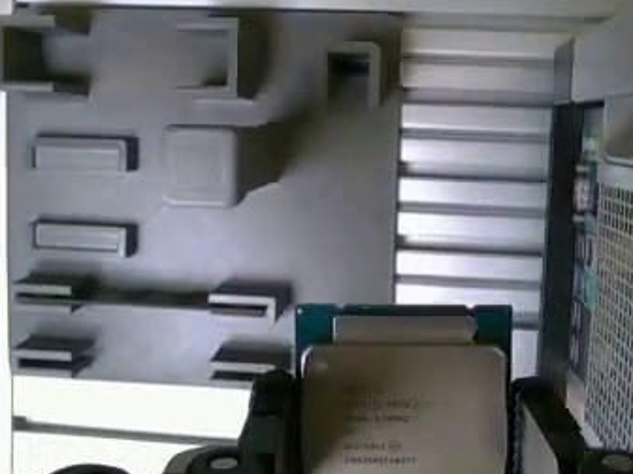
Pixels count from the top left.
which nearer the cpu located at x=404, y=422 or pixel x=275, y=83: the cpu located at x=404, y=422
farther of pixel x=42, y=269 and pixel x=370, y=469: pixel x=42, y=269
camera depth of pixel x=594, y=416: 322 mm
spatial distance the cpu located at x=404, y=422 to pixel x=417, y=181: 261 mm
